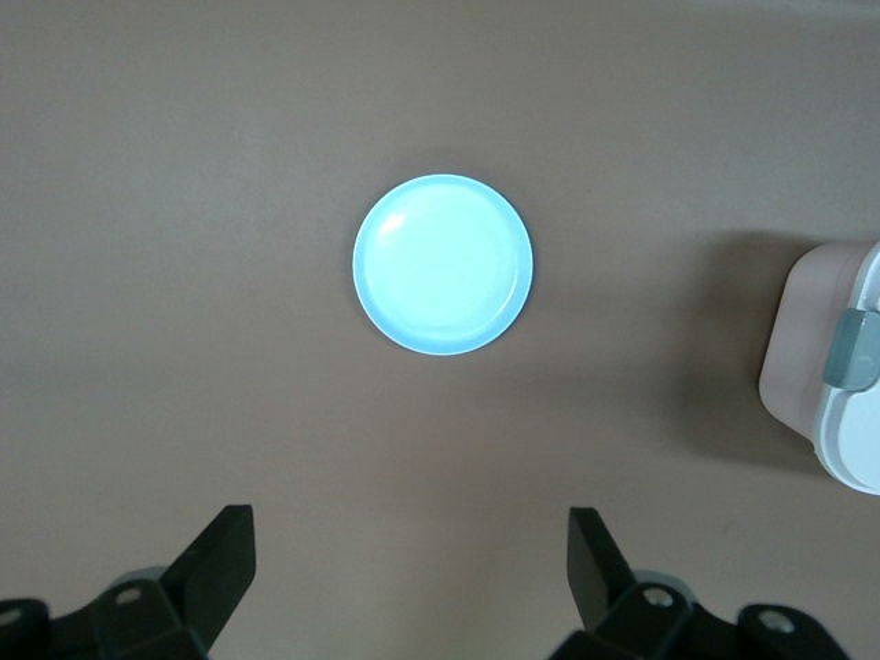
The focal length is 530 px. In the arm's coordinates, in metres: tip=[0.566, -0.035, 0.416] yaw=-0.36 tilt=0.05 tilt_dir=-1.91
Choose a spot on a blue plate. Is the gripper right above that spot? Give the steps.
Blue plate: pixel (443, 264)
Where the gripper would land: (434, 340)
Error right in the image ~ 0.011 m
Error up in the image ~ 0.081 m
Image right, in the arm's axes = (cos(yaw), sin(yaw)) = (cos(-0.36), sin(-0.36)) = (0.936, -0.352)
Image up, in the arm's axes = (-sin(yaw), cos(yaw)) = (0.352, 0.936)
Move = error right * image right + error up * image up = 0.011 * (0.936, -0.352) + 0.081 * (0.352, 0.936) = (0.039, 0.072) m
Target = tip + move = (0.566, -0.035) + (0.039, 0.072) = (0.605, 0.037) m
Length of the move = sqrt(0.039**2 + 0.072**2) = 0.082 m
Lined up (within 0.02 m)? 0.082 >= 0.02, so no
